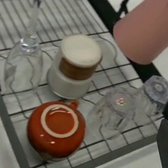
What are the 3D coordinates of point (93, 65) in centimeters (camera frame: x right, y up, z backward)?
(1.5, 2.7, -43.7)

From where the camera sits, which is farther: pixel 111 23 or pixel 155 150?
pixel 111 23

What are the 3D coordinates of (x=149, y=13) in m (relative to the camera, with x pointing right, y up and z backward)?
(0.091, 0.099, -0.412)

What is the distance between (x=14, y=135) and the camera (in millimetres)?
383

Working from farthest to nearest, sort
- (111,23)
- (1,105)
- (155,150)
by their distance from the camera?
(111,23) > (155,150) > (1,105)

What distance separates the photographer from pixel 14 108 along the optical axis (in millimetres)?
453

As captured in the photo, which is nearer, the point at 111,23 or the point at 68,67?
the point at 68,67

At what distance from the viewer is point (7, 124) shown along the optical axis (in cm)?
40.9

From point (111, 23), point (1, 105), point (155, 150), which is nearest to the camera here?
point (1, 105)

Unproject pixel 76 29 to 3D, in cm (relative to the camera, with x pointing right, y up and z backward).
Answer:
(-1.6, 11.6, -63.0)

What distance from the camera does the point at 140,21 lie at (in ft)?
1.392

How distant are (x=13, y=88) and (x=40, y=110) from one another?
71mm

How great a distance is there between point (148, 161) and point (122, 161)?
0.049 m

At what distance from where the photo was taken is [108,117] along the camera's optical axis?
0.439 metres

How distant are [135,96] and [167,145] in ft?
1.182

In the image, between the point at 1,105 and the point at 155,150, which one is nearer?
the point at 1,105

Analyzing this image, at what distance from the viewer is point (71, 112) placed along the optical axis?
40.2 centimetres

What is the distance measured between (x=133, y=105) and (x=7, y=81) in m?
0.188

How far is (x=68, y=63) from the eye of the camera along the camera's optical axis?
429 millimetres

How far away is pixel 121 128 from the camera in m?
0.458

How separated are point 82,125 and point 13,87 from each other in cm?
12.0

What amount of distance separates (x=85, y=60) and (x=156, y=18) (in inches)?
4.58

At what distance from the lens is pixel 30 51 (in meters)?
0.378
